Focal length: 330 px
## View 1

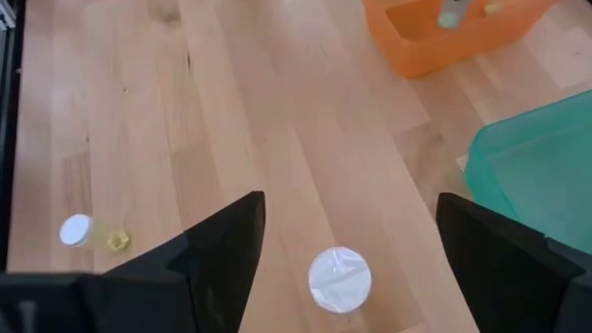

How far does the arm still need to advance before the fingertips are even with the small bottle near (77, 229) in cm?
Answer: about 14.8cm
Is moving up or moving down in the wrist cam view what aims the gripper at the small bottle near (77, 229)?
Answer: down
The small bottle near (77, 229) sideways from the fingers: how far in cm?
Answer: 21.9cm to the left
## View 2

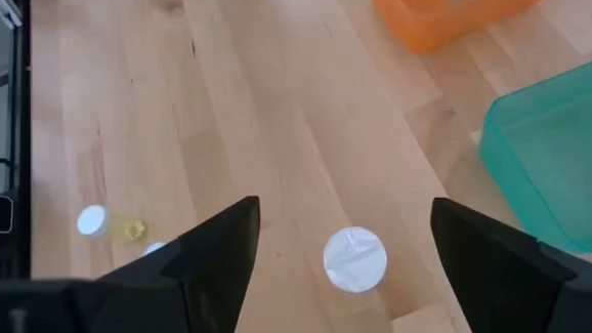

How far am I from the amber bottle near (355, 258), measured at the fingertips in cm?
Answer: about 14.0cm
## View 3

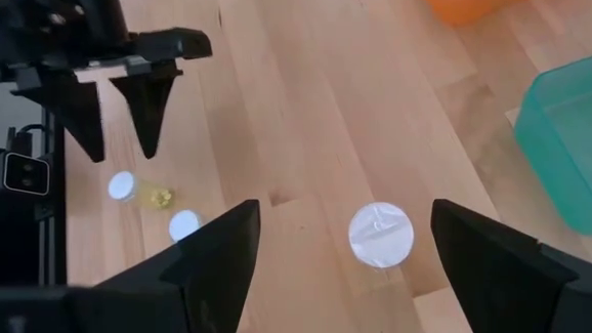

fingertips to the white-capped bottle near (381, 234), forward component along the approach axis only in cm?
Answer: about 10.4cm
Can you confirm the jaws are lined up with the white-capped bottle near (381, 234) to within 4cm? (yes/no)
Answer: no
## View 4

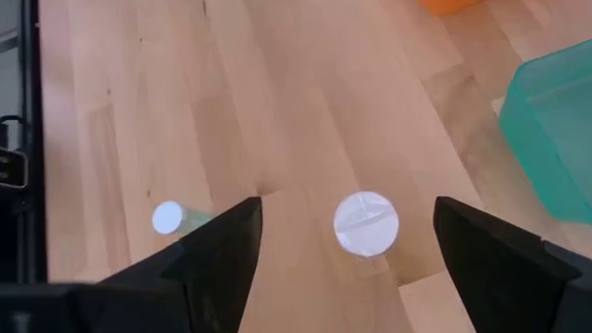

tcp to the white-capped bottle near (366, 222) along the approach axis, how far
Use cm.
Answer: about 10.7cm
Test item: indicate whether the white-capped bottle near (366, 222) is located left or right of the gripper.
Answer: right
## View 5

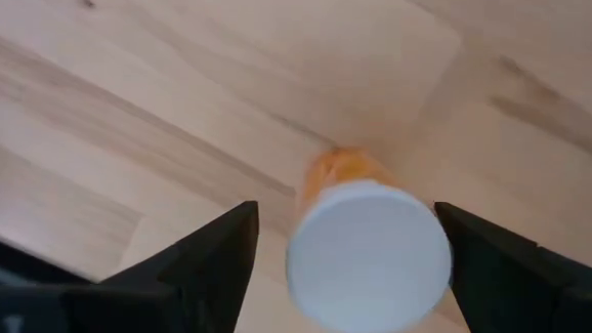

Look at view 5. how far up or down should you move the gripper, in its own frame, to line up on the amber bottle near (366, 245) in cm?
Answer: 0.2cm down
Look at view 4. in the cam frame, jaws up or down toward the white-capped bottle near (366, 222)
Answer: down
